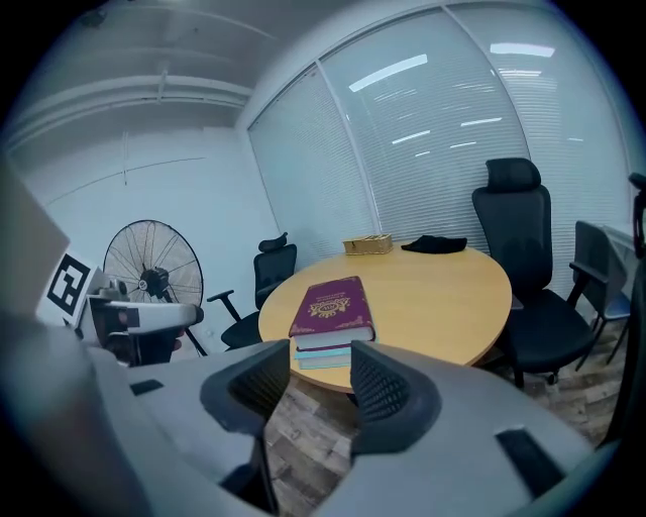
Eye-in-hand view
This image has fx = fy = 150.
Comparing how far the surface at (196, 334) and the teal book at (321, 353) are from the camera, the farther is the surface at (196, 334).
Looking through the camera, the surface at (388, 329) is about 30.8 centimeters away.
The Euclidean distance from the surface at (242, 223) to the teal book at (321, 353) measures 153.7 centimeters.
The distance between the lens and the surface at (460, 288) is 33.7 centimeters.
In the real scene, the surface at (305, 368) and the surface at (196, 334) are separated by 155.2 centimeters, point to point.
